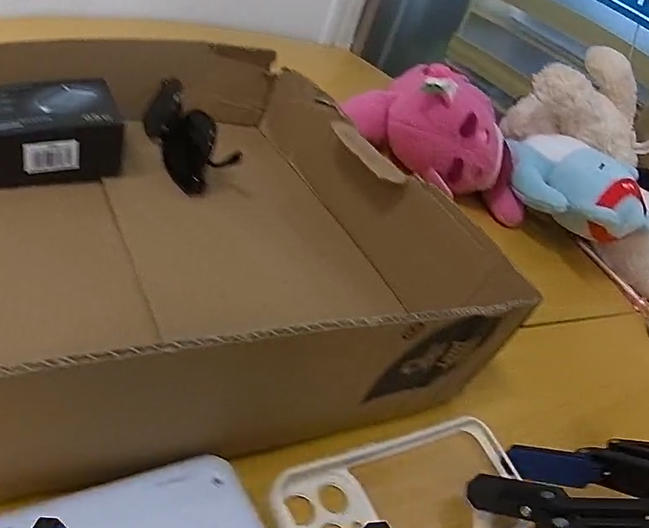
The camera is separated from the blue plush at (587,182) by fifty-one centimetres.
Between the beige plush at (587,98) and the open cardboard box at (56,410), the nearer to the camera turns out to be the open cardboard box.
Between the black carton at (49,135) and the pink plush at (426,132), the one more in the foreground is the black carton.
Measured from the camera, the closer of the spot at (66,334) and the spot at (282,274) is the spot at (66,334).
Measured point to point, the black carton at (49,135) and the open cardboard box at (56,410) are twenty-three centimetres apart.
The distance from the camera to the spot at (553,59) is seventy-seven centimetres.
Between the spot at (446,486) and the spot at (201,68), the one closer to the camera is the spot at (446,486).
